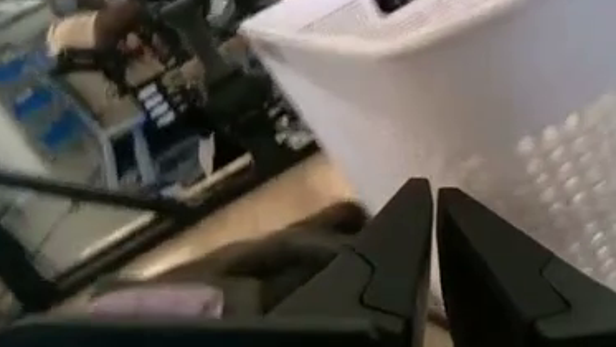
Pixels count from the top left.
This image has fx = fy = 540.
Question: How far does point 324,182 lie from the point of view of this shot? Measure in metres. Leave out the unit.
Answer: 0.664

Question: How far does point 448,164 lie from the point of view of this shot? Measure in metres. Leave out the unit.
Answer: 0.111

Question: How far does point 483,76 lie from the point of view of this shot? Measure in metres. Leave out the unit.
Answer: 0.095

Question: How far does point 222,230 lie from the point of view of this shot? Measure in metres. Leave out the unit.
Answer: 0.709

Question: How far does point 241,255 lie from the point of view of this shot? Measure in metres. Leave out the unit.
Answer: 0.372

